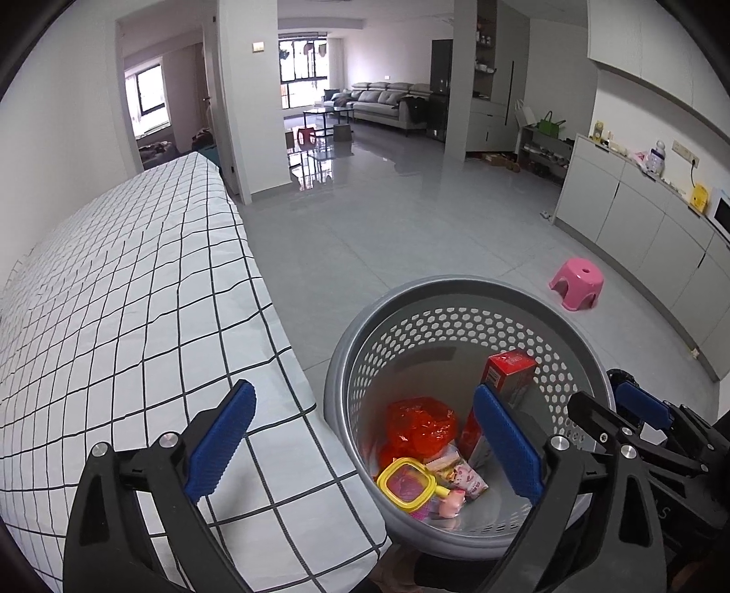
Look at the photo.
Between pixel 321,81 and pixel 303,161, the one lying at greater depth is pixel 321,81.
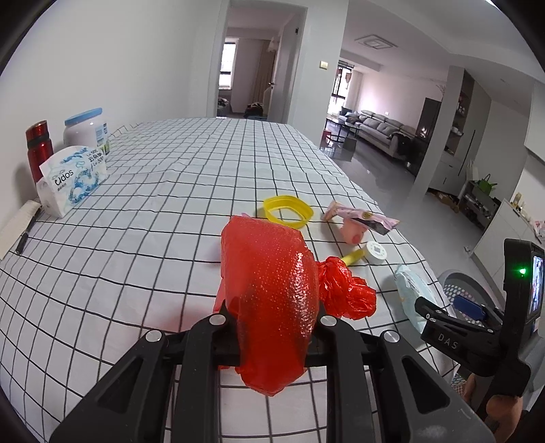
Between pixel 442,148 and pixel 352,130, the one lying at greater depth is pixel 352,130.
